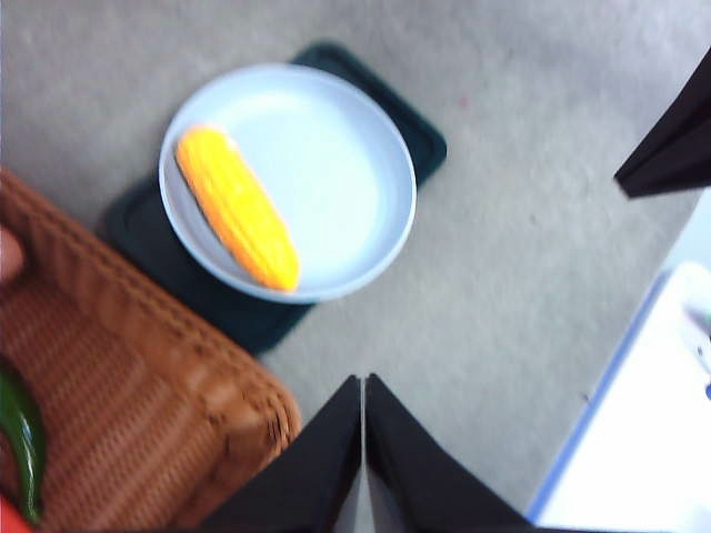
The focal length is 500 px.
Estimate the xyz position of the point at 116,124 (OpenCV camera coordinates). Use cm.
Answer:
(-20.6, -11.8, 42.1)

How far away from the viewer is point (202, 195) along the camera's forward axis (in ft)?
1.27

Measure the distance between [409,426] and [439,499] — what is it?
0.071 feet

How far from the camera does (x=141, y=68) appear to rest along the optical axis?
443 millimetres

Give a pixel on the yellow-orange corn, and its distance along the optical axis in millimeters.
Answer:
[238, 205], 378 millimeters

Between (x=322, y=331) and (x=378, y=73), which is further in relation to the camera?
(x=378, y=73)

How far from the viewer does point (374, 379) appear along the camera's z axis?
0.385 feet

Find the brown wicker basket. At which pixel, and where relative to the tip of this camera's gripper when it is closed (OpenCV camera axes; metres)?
[121, 368], offset (-0.169, 0.040, 0.228)

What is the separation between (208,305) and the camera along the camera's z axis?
383mm

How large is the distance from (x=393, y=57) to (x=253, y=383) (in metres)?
0.36

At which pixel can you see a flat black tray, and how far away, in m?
[144, 229], 0.392 m

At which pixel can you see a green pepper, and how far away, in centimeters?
(21, 445), 30.5 centimeters

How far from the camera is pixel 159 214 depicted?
15.65 inches

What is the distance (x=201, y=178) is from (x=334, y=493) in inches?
13.45

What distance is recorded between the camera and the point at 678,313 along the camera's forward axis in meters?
0.48

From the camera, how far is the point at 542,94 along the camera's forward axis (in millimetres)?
537

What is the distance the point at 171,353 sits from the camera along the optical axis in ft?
1.10

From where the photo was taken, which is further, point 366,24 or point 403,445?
point 366,24

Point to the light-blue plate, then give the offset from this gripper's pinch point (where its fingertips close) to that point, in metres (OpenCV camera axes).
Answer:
[333,144], offset (-0.028, -0.140, 0.333)

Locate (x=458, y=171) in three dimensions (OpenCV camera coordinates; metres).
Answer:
(0.090, -0.091, 0.482)

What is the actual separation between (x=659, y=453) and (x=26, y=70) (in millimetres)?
621

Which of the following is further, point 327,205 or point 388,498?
point 327,205
